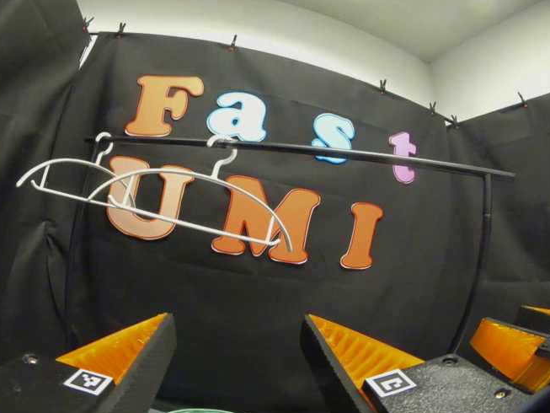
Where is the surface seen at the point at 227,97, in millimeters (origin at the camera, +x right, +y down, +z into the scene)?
(-175, -481, 957)

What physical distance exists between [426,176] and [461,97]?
68.63 inches

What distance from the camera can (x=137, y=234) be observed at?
2.800 ft

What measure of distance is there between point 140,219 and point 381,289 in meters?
1.033

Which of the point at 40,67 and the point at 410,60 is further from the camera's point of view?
the point at 410,60

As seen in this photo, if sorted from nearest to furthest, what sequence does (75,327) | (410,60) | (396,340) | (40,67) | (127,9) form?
(40,67) → (75,327) → (396,340) → (127,9) → (410,60)

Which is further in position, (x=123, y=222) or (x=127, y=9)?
(x=127, y=9)

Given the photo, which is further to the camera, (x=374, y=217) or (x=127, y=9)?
(x=127, y=9)

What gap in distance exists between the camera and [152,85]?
2.915ft

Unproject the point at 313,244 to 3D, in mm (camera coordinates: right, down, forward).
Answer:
(148, 161, 1005)

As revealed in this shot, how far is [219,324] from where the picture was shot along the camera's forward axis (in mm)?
906

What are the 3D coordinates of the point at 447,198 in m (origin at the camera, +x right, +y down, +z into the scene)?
(0.907, -0.031, 1.203)

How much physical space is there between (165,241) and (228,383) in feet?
2.416

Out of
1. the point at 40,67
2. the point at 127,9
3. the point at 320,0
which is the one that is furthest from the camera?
the point at 320,0

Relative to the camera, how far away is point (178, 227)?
884 mm

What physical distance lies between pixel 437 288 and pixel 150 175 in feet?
4.758

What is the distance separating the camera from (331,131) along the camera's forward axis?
1.069 metres

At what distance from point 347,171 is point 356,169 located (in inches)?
1.86

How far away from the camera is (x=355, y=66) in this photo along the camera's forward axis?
6.482ft

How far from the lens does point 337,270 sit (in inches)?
40.39

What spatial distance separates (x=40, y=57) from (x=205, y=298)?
1.160 m

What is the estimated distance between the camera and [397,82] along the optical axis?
211.2 cm

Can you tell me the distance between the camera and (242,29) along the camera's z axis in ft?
5.516
